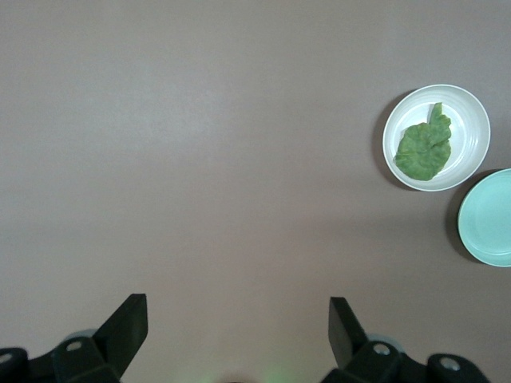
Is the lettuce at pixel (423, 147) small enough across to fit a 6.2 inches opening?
yes
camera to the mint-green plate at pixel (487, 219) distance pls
24.1 inches
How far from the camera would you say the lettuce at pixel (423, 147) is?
23.0 inches
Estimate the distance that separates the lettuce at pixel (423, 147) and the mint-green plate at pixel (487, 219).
8.0 inches
